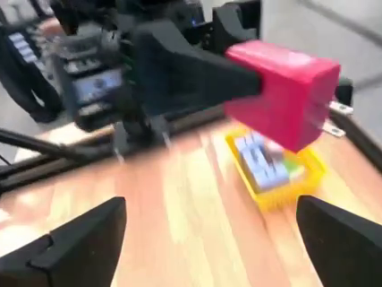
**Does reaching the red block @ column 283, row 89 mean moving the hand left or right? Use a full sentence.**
To center on the red block @ column 283, row 89, the arm must translate right.

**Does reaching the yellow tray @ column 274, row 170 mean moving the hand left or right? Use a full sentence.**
To center on the yellow tray @ column 274, row 170, the arm must translate right.

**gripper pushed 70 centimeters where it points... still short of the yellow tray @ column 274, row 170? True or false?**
false

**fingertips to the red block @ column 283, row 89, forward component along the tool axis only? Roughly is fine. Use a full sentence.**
Depth-wise, along the approach, the red block @ column 283, row 89 lies in front of the fingers by 5 centimeters.

